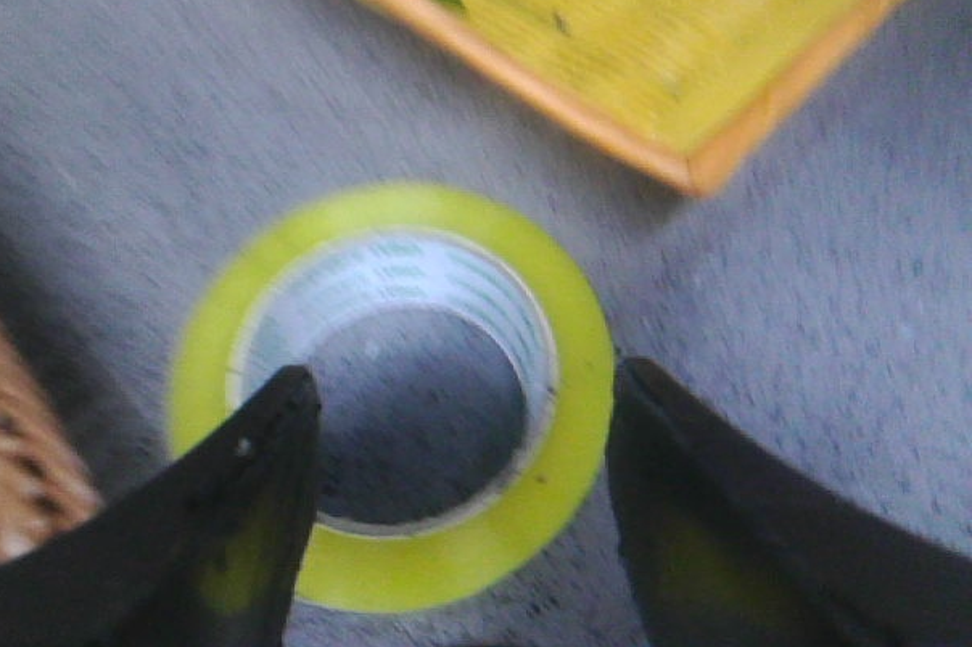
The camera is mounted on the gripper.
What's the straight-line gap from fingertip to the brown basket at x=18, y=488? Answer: 107 mm
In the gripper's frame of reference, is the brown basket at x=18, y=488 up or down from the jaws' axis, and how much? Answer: 38 mm down
